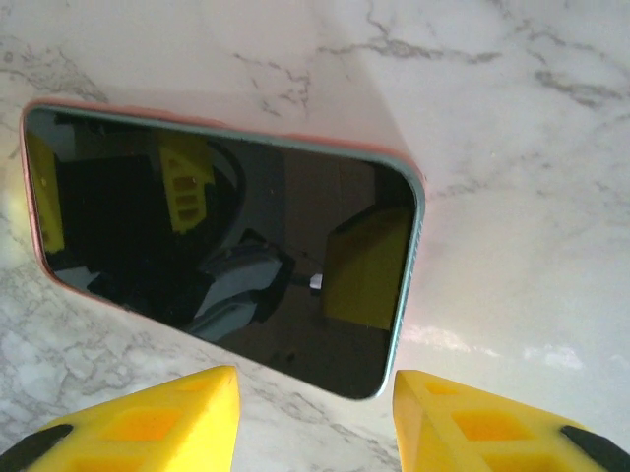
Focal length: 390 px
The camera sees the pink phone case at (37, 237) at a depth of 16.0 centimetres.
From where the picture was taken, point (423, 75) is about 10.2 centimetres away.
The z-distance from the camera to point (568, 364) is 10.5 centimetres.
The real-world distance between the black phone at (218, 237) and point (568, 364) is approximately 10.6 centimetres.
Measured from the camera, the black phone at (218, 237) is 12.0 centimetres away.
The distance between the lens and point (321, 319) is 11.4 centimetres.
